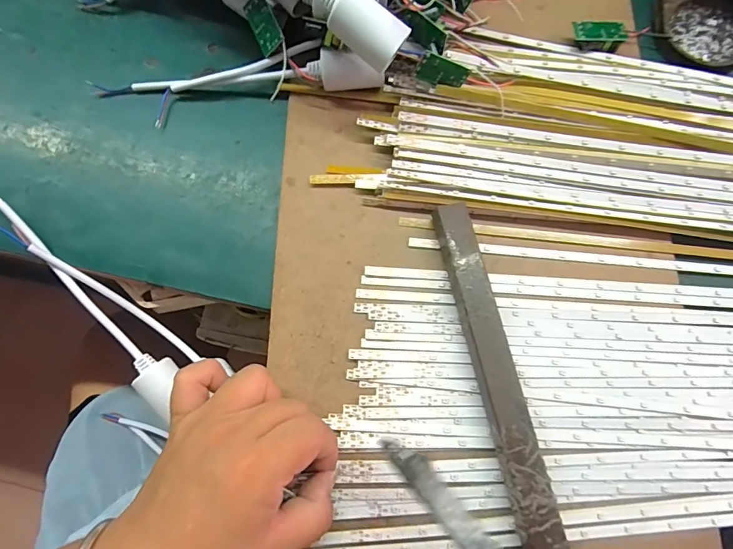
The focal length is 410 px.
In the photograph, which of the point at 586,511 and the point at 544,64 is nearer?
the point at 586,511

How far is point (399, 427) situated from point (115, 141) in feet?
0.911

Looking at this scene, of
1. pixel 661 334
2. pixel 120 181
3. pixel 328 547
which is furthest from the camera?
pixel 120 181

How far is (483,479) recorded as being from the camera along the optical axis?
239mm

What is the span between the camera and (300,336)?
0.848 ft

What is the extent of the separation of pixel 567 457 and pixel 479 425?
0.054 meters

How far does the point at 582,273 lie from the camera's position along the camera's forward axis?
0.268 m

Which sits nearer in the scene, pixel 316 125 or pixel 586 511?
pixel 586 511

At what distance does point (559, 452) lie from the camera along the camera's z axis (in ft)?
0.790

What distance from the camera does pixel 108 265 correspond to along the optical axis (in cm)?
27.3

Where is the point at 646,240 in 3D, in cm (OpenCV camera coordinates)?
(18.6, -2.3, 27.2)

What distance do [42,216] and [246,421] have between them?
213 millimetres

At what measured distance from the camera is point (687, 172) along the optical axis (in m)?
0.274

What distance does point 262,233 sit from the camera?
0.913 ft

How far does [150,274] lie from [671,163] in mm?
353

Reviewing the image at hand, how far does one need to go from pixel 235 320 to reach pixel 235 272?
3.34 inches

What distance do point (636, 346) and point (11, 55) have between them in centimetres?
49.0

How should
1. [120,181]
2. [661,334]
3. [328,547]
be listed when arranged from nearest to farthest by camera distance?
[328,547]
[661,334]
[120,181]

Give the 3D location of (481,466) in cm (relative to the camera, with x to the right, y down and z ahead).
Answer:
(6.7, 11.2, 23.9)

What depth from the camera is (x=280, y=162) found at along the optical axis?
0.946ft

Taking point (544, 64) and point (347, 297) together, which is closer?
point (347, 297)

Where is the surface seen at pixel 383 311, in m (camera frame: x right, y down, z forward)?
(0.011, 0.024, 0.260)

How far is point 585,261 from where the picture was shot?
27.0 cm
